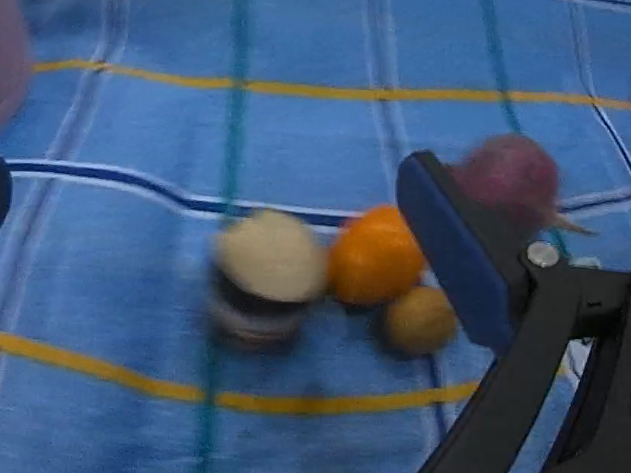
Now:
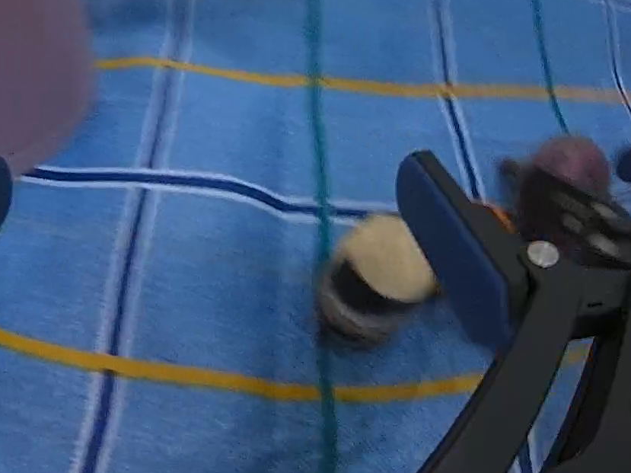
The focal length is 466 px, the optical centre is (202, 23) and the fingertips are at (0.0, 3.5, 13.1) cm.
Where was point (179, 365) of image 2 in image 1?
[55, 347]
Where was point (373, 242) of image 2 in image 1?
[256, 241]
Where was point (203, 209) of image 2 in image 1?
[104, 200]
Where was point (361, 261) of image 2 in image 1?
[238, 259]
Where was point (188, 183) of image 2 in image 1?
[94, 175]
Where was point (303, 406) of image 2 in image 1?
[179, 404]
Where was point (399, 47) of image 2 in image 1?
[331, 50]
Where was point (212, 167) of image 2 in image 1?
[121, 162]
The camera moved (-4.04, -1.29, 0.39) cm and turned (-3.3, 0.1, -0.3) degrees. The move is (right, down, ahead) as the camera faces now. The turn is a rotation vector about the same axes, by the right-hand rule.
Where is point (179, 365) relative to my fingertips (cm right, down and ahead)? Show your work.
Same point in image 1: (55, 347)
Lens distortion: too large to triangulate
Estimated depth ≈ 12.0 cm
Right of the camera ≈ -0.8 cm
Down from the camera ≈ 11.0 cm
Offset = (right, down, depth) − fingertips = (-0.8, 11.0, 12.0) − (0.0, 3.5, 13.1) = (-0.8, 7.5, -1.1) cm
Would the fingertips close on that exact spot? no
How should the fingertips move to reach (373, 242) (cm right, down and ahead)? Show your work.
Same point in image 1: (256, 241)
Lens distortion: too large to triangulate
Estimated depth ≈ 13.2 cm
Right of the camera ≈ 5.5 cm
Down from the camera ≈ 7.1 cm
Offset = (right, down, depth) − fingertips = (5.5, 7.1, 13.2) − (0.0, 3.5, 13.1) = (5.5, 3.6, 0.1) cm
Would the fingertips close on that exact spot? no
